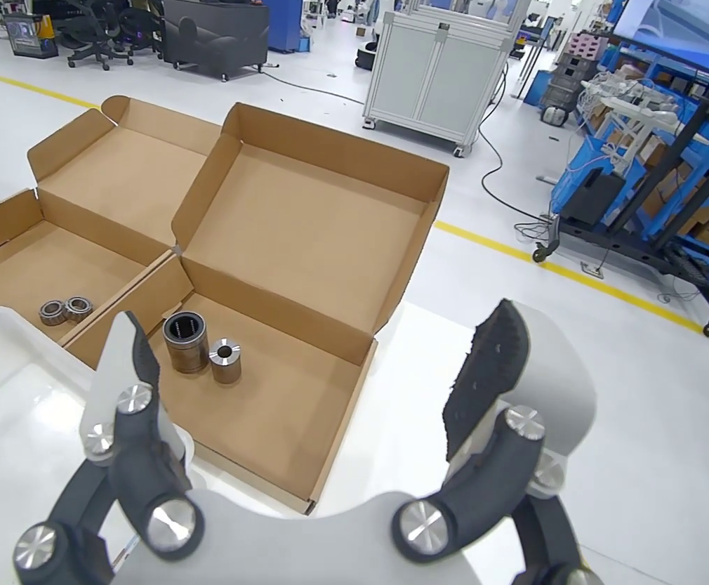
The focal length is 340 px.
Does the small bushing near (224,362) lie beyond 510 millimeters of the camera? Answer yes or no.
No.
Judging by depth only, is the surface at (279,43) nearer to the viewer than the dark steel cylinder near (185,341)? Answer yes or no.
No.
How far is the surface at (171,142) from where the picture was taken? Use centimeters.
59.4 centimeters.
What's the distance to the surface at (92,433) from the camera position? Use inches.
2.8 inches.
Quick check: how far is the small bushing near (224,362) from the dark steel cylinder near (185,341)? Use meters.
0.052 meters.
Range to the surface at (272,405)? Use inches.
16.4 inches.
